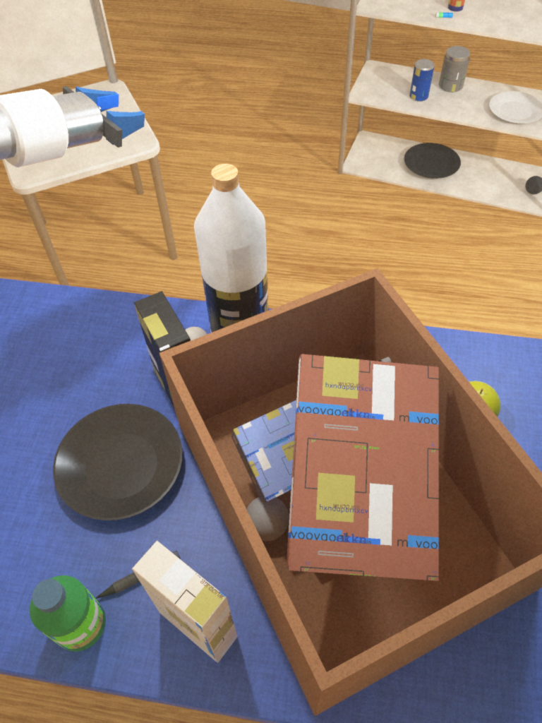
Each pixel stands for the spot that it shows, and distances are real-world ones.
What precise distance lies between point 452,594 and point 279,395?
34.3 centimetres

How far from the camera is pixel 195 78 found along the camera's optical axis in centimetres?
291.3

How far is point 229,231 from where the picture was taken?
76.0 centimetres

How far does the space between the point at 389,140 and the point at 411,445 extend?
7.135ft

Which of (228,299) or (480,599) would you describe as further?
(228,299)

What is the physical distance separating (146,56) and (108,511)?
2.771 m

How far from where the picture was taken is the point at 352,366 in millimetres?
715

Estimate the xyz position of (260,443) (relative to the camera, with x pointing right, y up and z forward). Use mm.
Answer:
(-12, -92, 726)

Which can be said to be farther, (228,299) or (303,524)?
(228,299)

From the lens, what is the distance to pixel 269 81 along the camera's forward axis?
288.7 cm

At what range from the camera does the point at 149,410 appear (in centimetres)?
88.7

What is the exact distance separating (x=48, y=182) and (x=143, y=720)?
4.609ft

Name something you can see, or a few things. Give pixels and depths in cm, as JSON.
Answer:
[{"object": "book", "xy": [365, 469], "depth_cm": 68.6}, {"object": "bottle", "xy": [231, 252], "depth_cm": 77.3}]

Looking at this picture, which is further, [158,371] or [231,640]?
[158,371]

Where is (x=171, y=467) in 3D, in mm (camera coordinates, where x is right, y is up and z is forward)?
(-130, -139, 843)

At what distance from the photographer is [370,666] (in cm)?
57.6

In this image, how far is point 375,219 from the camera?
92.82 inches

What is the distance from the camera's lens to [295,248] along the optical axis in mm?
2283
